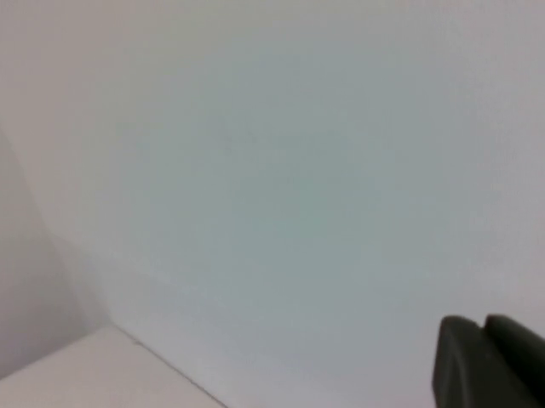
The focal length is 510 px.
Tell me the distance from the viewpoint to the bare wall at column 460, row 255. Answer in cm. 31.8
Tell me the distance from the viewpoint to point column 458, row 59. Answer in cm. 26.8
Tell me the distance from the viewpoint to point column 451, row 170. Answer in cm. 29.3
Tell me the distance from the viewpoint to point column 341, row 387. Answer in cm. 47.1
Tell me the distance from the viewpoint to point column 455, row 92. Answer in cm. 27.7
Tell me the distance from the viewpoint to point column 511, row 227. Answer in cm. 28.6
